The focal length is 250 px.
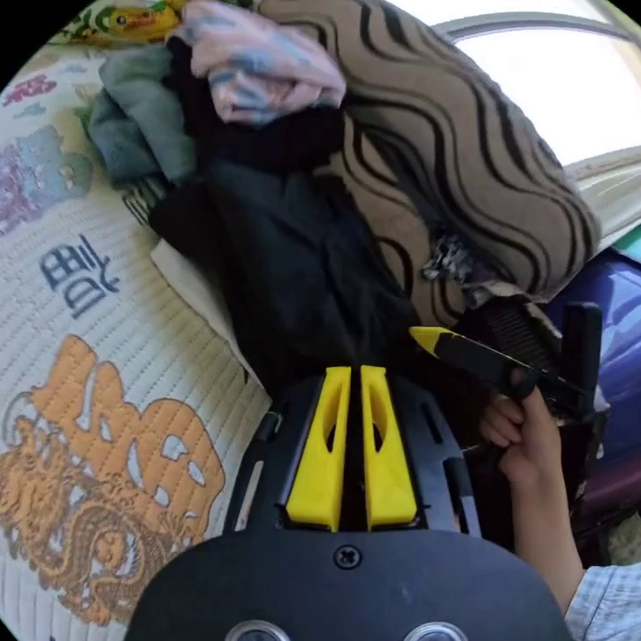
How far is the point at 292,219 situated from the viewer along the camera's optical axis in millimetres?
206

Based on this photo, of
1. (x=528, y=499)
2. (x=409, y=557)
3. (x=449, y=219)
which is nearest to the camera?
(x=409, y=557)

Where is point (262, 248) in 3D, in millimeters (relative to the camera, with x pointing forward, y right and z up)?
(175, -42, 52)

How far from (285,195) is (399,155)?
0.709 feet

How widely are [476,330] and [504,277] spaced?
118mm

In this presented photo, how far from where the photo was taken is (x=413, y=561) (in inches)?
1.31

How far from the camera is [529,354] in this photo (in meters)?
0.258

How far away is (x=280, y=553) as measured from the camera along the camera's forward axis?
0.128 feet

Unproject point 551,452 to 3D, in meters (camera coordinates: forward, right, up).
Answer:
(0.139, 0.210, -0.113)

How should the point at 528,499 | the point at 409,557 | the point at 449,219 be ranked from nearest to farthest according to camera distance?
the point at 409,557
the point at 528,499
the point at 449,219

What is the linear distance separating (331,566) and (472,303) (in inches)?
17.13

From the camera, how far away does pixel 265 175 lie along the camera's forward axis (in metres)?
0.213

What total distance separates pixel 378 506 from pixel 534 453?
0.700 ft

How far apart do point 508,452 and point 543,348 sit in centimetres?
17.1

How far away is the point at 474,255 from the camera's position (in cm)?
36.1

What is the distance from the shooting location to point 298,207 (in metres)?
0.222

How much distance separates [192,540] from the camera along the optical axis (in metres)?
0.104

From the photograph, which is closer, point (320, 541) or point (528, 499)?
point (320, 541)

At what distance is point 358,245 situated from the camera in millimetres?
268

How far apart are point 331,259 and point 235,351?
0.384 ft

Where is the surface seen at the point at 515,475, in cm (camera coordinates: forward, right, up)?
(15.2, 18.1, -13.9)

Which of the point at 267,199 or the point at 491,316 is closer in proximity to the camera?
the point at 267,199

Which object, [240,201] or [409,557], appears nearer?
[409,557]
